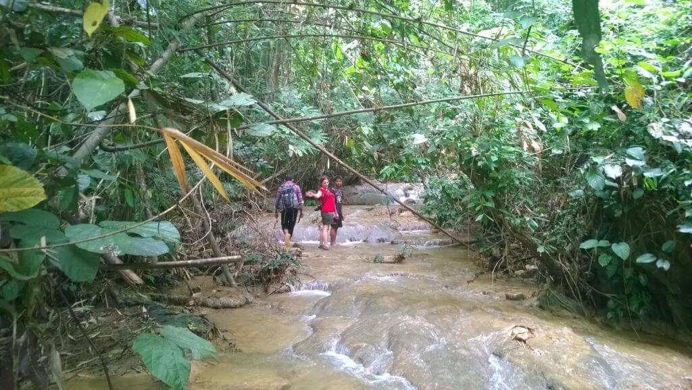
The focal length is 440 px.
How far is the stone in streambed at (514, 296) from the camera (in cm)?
549.2
